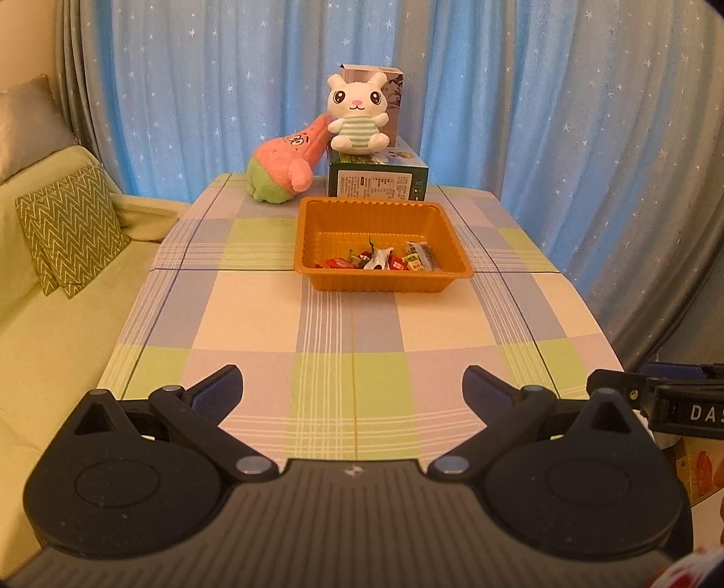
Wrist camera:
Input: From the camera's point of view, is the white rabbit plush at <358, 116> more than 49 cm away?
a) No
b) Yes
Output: b
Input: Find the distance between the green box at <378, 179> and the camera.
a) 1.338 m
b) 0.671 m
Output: b
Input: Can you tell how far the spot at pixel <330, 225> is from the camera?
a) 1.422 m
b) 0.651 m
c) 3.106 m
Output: b
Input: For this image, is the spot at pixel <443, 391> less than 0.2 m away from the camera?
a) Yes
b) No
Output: b
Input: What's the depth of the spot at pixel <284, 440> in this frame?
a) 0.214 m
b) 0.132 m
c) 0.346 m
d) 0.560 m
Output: c
